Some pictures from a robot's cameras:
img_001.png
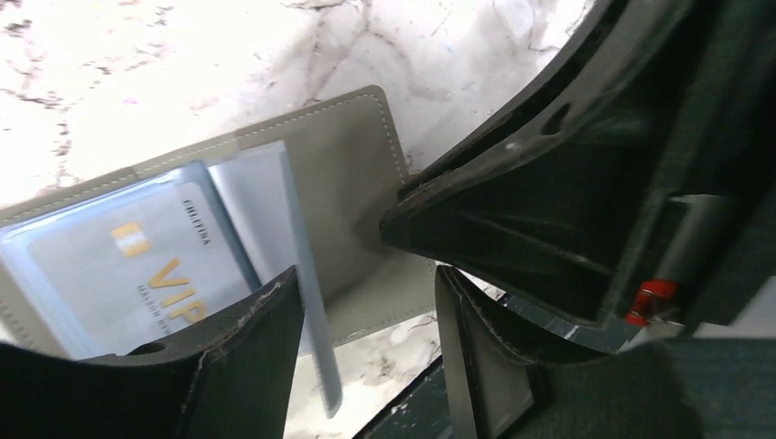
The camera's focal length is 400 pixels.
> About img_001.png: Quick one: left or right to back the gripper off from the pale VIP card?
right
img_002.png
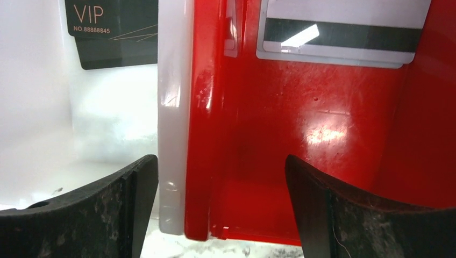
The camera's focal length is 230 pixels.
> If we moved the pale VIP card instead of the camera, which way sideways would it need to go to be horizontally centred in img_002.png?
left
